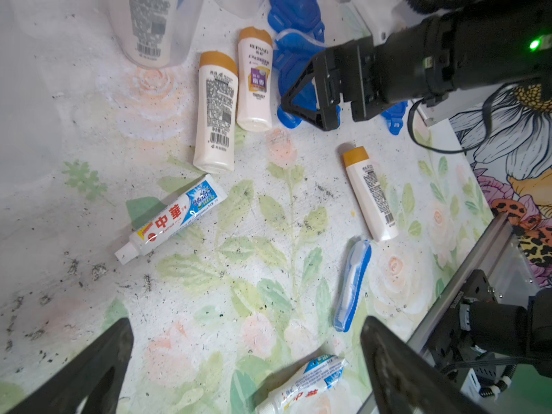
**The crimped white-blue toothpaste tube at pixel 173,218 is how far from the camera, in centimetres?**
18.3 centimetres.

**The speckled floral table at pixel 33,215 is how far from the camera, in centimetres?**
14.6 centimetres.

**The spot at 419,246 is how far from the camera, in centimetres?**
38.4 centimetres.

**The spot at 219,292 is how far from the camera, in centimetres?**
20.6 centimetres.

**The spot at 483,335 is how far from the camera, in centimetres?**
36.1 centimetres.

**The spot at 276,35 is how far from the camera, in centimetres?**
31.6 centimetres.

